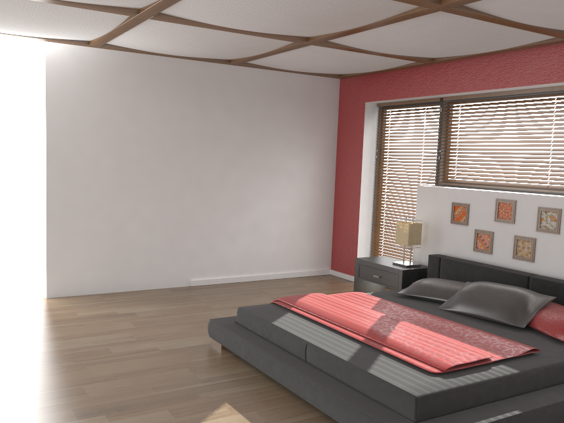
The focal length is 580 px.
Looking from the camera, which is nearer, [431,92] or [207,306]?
[207,306]

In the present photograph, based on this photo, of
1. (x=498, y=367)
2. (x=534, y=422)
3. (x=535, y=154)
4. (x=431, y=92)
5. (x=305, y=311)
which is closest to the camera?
(x=534, y=422)

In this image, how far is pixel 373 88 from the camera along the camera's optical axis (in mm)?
6592

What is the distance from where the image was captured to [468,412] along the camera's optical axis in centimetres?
291

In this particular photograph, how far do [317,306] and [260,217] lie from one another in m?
2.62

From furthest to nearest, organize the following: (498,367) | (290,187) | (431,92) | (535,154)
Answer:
(290,187) > (431,92) > (535,154) > (498,367)

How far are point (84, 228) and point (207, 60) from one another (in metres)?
2.05

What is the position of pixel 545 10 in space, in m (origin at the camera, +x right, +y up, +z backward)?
(1.56, 1.18, -3.49)

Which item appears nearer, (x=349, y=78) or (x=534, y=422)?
(x=534, y=422)

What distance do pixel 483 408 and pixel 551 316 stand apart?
1300 mm

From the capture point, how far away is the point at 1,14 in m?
3.96

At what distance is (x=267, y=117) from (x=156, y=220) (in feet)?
5.69

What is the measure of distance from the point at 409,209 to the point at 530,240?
1737mm

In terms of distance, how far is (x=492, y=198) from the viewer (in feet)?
16.9

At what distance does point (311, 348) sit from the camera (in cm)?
350

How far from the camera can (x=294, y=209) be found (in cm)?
694

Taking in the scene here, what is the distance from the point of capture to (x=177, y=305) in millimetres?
5473

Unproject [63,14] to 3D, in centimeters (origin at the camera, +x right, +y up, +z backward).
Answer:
(-151, 136, -399)

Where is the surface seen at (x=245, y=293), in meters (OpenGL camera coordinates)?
(-0.39, -0.86, -6.07)

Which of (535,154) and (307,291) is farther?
(307,291)

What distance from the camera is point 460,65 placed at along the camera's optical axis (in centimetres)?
556

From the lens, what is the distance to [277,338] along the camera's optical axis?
3.83 metres

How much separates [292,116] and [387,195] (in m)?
1.43
